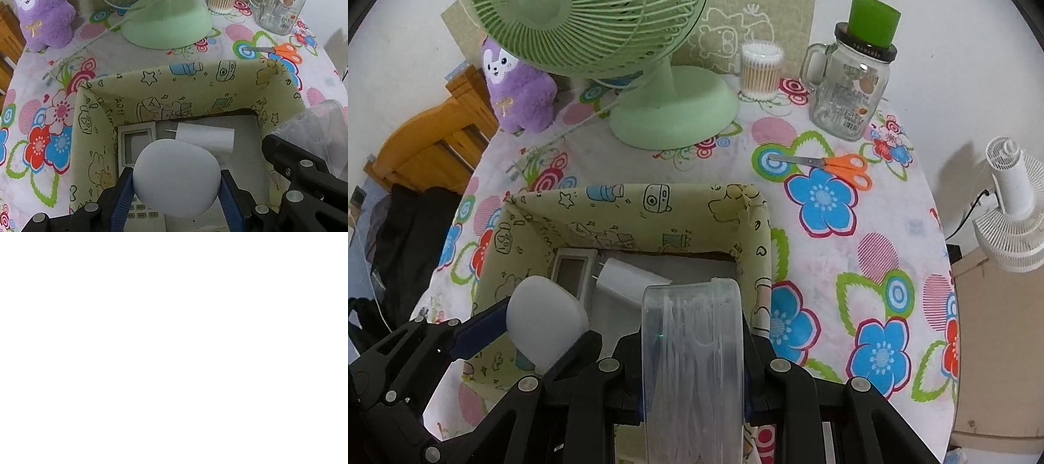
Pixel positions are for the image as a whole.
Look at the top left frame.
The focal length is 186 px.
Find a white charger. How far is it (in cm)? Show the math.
Location: (205, 137)
Opposite edges: (175, 138), (233, 146)
Apparent size = sqrt((233 - 175)**2 + (146 - 138)**2) = 59 px
Actual size ~ 5.5 cm
Distance from the camera = focal length * actual size / apparent size = 186 * 5.5 / 59 = 17.3 cm
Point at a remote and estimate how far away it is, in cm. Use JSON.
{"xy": [137, 142], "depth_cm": 20.0}
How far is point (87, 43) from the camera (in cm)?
30.2
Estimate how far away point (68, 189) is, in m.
0.20
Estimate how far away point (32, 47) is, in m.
0.29
